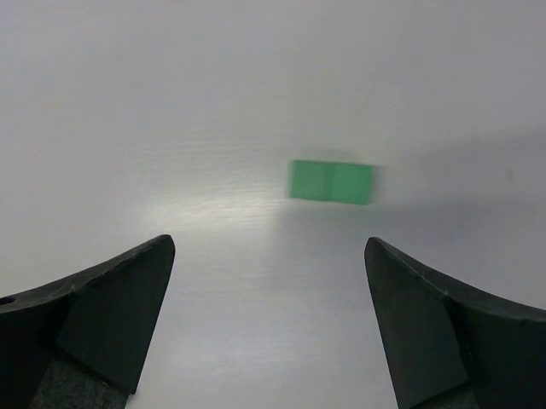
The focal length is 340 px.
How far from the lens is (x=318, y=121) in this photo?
0.928 ft

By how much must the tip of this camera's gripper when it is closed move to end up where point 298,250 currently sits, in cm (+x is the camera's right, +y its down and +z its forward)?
(2.1, 2.3, 13.7)

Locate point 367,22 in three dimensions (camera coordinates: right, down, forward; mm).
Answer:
(72, -149, 276)

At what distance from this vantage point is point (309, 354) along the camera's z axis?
28.5 cm

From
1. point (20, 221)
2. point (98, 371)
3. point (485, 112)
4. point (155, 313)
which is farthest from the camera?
point (20, 221)

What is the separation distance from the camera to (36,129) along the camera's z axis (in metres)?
0.326

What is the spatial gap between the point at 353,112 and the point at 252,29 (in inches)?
4.58

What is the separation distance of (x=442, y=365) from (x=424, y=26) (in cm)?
27.4

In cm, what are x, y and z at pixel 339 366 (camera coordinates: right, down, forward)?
(5.0, 13.9, 28.1)

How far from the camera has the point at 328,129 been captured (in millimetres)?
282

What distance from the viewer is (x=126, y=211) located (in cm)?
31.2

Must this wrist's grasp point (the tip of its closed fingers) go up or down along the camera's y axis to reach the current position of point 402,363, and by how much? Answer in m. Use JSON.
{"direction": "down", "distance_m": 0.031}

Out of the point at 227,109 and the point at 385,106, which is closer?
the point at 385,106

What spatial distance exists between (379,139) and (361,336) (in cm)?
16.5

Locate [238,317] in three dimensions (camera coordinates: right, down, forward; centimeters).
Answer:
(-3.7, 10.2, 29.5)

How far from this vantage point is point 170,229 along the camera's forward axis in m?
0.305

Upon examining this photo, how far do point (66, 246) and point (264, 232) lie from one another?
196 mm

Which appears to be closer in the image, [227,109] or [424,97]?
[424,97]

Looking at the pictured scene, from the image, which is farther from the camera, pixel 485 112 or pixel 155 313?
pixel 485 112

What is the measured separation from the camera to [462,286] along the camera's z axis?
3.52 inches

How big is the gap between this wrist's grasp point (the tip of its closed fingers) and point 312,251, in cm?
14.1

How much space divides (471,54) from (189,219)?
27.2 centimetres

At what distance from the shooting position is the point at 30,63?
0.327 m

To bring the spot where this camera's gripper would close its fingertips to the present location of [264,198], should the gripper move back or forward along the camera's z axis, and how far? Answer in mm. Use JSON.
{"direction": "forward", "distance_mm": 142}

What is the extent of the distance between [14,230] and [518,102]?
0.469 metres

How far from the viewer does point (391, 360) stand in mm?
114

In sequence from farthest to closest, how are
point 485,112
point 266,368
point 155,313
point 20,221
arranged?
point 20,221
point 266,368
point 485,112
point 155,313
